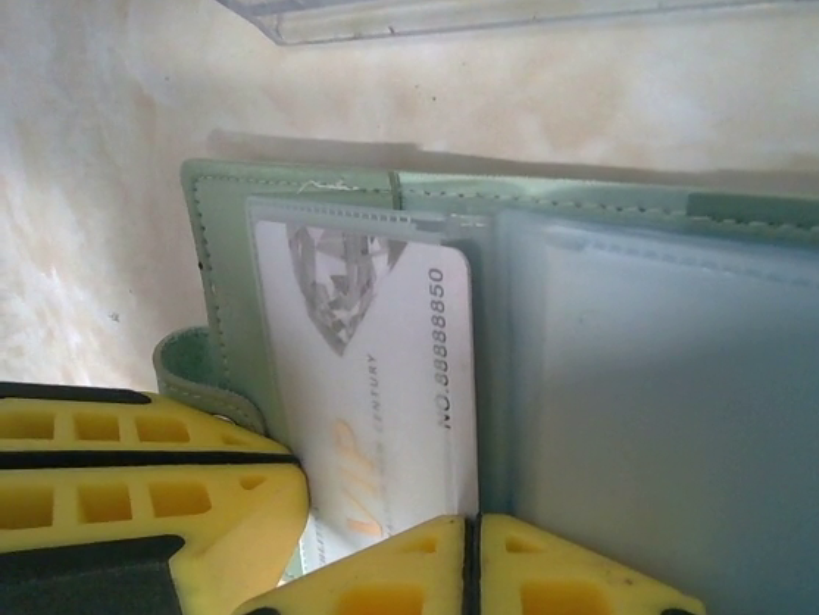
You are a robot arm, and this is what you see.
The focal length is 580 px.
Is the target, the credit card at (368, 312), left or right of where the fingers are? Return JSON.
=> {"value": "left"}
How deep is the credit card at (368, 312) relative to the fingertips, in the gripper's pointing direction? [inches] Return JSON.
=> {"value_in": 0.8}
